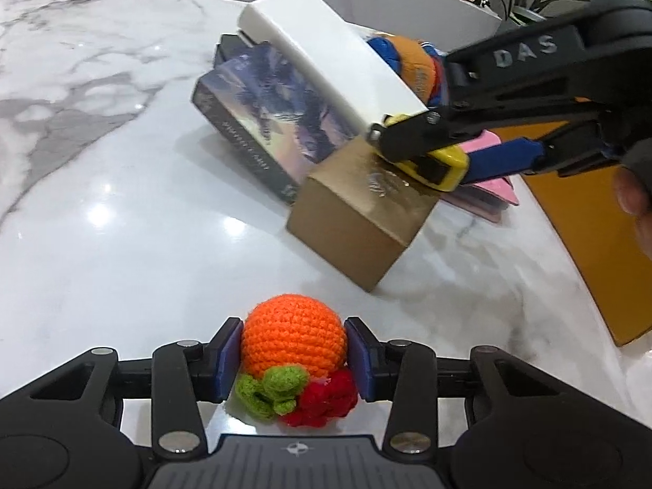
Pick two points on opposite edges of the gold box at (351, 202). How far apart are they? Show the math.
True size ≈ 5.6 cm
Edge pixels: (311, 171), (408, 247)
Apparent size = sqrt((408 - 311)^2 + (247 - 171)^2) = 123 px
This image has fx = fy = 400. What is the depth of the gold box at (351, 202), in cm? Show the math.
Distance = focal length * true size / apparent size = 400 * 5.6 / 123 = 18.2 cm
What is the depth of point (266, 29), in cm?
22.0
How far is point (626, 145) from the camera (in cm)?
10.3
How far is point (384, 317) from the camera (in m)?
0.195
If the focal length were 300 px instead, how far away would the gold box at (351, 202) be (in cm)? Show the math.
Distance = focal length * true size / apparent size = 300 * 5.6 / 123 = 13.7 cm
